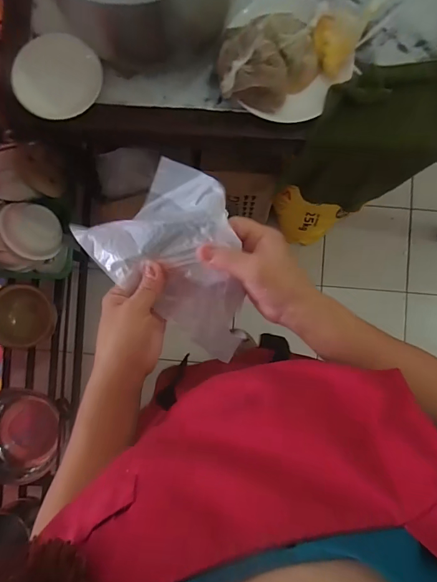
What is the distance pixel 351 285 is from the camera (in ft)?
4.530

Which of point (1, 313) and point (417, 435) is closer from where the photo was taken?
point (417, 435)

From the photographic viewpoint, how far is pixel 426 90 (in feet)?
2.187

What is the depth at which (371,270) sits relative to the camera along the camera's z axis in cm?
135.4

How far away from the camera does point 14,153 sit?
3.366ft

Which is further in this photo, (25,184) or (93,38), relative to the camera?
(25,184)

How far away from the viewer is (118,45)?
632mm

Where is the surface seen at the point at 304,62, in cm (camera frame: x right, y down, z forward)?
(14.3, -37.7, 64.9)

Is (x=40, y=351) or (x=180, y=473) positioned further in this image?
(x=40, y=351)

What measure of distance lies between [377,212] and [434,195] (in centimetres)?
30.8

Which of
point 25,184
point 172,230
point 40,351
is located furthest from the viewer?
point 40,351

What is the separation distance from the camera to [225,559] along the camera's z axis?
16.1 centimetres

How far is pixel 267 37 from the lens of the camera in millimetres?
644

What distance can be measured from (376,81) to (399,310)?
872mm

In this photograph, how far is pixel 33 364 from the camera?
116.2 cm

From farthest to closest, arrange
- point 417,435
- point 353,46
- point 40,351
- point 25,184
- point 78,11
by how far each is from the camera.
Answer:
point 40,351, point 25,184, point 353,46, point 78,11, point 417,435

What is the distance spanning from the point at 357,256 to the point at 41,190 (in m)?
1.035

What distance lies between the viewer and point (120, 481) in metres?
0.235

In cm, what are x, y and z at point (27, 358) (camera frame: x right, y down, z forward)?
(-57.9, 20.7, 115.4)

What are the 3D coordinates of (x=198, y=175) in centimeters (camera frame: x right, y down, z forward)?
(-2.2, -12.7, 43.0)

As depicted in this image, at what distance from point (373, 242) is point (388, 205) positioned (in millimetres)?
130

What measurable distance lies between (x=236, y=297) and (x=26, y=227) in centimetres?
83.8

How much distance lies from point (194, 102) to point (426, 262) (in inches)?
41.22
